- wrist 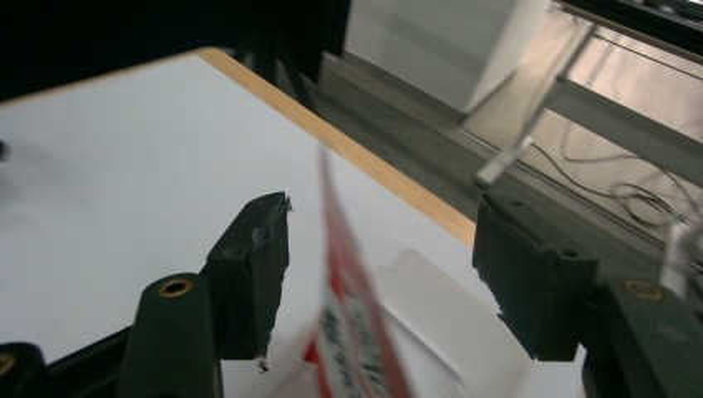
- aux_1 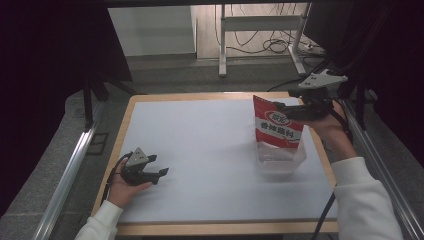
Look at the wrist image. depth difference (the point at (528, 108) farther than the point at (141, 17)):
1132 mm
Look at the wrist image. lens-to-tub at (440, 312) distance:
378 mm
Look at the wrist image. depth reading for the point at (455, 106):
1774 mm
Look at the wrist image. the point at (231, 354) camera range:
75 mm
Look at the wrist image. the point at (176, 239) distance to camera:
378 mm
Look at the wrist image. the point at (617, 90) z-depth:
2137 mm
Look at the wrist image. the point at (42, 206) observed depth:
374 mm
